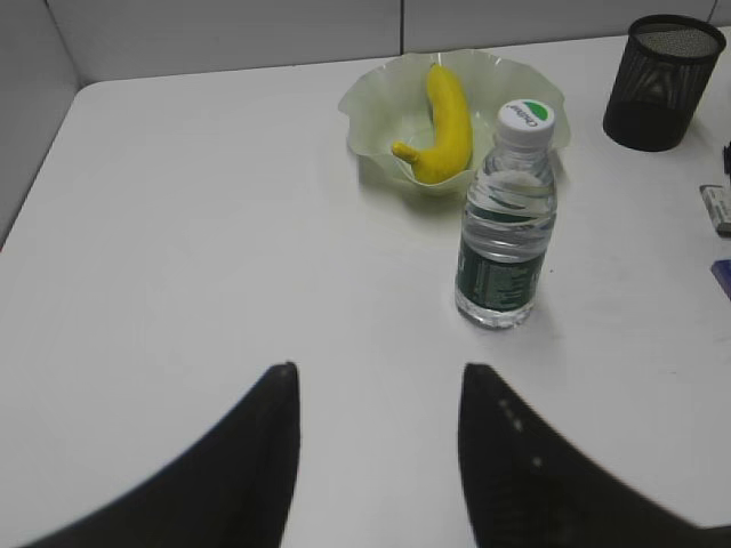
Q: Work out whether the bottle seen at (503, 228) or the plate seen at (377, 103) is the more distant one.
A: The plate.
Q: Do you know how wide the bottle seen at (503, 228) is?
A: 5.7 cm.
